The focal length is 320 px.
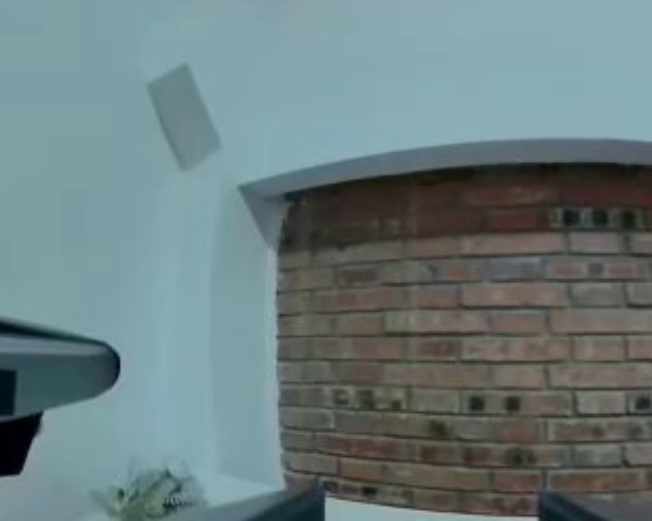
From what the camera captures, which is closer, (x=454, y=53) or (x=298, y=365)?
(x=454, y=53)

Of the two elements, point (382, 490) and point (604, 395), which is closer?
point (604, 395)

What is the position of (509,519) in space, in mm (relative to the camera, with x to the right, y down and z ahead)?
(258, 391, 320)

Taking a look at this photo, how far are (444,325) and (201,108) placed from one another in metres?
0.746

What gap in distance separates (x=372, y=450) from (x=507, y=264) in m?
0.532

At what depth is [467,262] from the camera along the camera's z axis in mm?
656

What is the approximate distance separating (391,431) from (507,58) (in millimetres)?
873

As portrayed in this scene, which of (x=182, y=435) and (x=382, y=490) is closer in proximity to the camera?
(x=382, y=490)

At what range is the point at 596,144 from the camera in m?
0.472

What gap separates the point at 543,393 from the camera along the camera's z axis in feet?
1.653

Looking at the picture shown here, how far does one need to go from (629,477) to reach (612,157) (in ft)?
2.307

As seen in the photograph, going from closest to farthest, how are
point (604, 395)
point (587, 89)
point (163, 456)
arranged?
point (604, 395) < point (587, 89) < point (163, 456)

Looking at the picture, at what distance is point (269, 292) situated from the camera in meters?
0.867

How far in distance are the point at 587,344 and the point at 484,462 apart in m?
0.346

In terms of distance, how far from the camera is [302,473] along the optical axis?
723mm

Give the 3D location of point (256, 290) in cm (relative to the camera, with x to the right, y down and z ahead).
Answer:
(-17.6, 7.1, 83.0)

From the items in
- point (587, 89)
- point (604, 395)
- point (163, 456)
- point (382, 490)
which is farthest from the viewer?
point (163, 456)

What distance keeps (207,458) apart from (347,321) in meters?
0.448

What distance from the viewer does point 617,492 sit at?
0.358m

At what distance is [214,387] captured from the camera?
66.9 centimetres

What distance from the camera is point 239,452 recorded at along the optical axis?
0.672m

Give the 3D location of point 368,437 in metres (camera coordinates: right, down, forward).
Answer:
(0.081, 0.409, 0.663)

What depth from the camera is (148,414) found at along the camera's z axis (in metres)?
0.670
